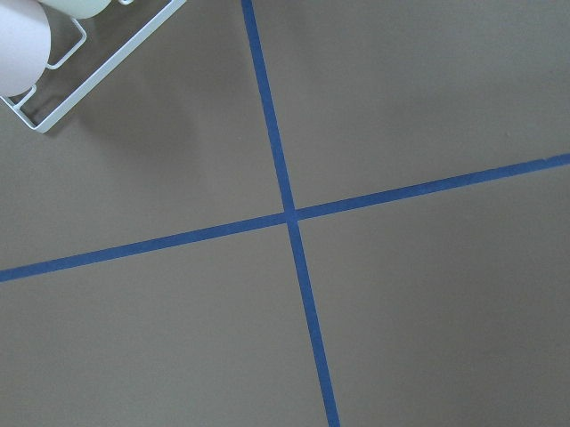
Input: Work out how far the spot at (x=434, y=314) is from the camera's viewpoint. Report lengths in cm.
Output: 36.5
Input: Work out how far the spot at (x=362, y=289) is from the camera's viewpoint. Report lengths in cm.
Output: 36.6
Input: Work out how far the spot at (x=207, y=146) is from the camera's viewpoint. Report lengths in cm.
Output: 37.2
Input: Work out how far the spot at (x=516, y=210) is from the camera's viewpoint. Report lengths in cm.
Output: 36.8
